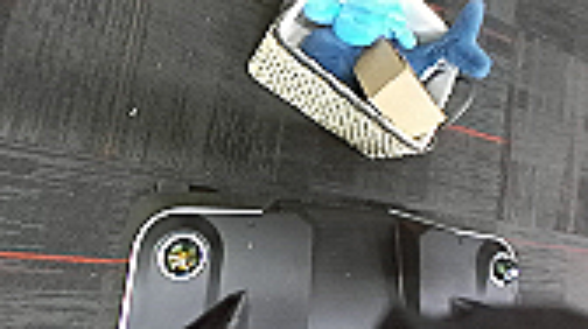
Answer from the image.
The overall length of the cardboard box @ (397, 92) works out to 8.4 inches.
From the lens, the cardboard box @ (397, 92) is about 22.4 inches away.
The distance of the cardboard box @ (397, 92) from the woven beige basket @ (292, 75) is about 7.8 inches.
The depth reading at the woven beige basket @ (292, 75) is 23.8 inches.
